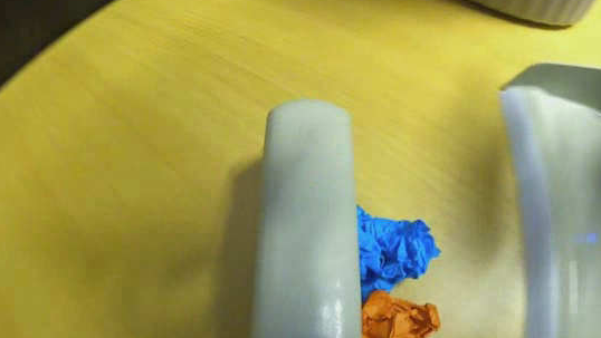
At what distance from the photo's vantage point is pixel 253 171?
0.184 meters

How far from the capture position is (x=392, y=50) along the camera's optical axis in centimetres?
22.3

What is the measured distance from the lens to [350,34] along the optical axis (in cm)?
23.3

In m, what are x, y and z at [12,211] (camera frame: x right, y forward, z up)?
(-0.194, 0.182, -0.024)

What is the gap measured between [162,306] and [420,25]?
0.265 metres

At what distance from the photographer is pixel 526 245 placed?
154mm

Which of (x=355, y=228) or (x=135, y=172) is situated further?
(x=135, y=172)

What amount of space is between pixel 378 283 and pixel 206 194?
0.324 feet

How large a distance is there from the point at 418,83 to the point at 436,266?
0.125 meters

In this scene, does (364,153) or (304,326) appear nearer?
(304,326)

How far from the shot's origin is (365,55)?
22.1cm

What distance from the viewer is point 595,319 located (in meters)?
0.126

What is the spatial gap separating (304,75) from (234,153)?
0.238ft

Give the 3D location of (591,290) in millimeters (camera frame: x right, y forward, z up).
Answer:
(159, 135, -68)

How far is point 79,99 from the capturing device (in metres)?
0.223

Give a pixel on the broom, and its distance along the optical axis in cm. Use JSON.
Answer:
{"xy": [306, 251], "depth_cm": 11.5}

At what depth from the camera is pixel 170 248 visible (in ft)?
0.542

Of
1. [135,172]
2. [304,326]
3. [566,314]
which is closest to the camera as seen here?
[304,326]

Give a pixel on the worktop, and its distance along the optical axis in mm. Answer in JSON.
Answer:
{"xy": [88, 195], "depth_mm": 183}
